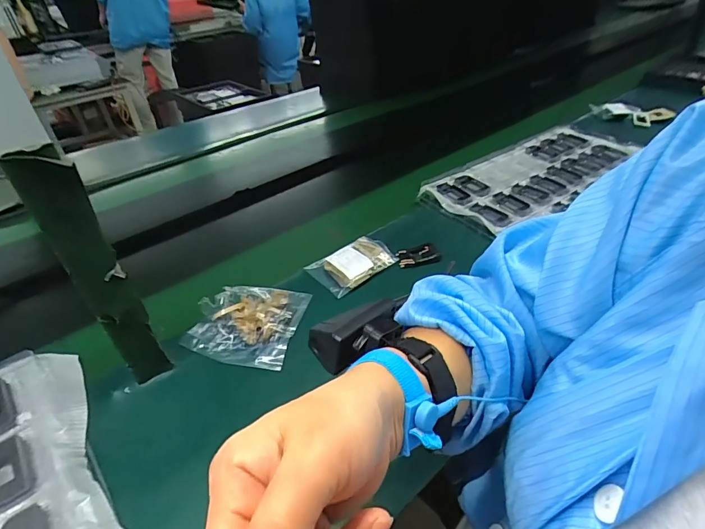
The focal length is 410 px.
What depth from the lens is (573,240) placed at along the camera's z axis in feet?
0.920

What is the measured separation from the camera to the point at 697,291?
0.212 meters

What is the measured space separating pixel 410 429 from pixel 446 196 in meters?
0.640

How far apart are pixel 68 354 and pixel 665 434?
63.5 centimetres

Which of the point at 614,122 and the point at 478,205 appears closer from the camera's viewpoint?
the point at 478,205

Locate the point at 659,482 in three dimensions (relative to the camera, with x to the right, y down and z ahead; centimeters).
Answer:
(14.2, 10.1, 18.9)

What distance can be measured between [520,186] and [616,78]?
103.2 centimetres

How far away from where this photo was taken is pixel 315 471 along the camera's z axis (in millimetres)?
159

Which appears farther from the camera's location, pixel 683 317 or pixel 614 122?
pixel 614 122

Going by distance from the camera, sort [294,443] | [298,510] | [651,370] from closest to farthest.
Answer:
[298,510], [294,443], [651,370]

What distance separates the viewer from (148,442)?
0.461 m

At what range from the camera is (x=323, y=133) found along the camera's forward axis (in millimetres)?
1179

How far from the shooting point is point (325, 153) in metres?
1.191

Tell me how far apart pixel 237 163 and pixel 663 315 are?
3.397ft

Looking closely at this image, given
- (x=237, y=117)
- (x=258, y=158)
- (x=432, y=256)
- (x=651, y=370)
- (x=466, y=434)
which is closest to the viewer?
(x=651, y=370)

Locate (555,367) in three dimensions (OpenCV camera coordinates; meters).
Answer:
(0.137, 0.070, 0.275)

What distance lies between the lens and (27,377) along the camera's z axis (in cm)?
48.1

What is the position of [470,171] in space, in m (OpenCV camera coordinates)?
(0.254, -0.201, 0.879)

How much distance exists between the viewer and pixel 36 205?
1.175 ft

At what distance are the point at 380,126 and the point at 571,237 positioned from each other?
3.917 feet

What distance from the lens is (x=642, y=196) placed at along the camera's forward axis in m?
0.243

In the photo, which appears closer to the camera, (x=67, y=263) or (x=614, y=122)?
(x=67, y=263)

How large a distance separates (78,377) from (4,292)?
297 millimetres
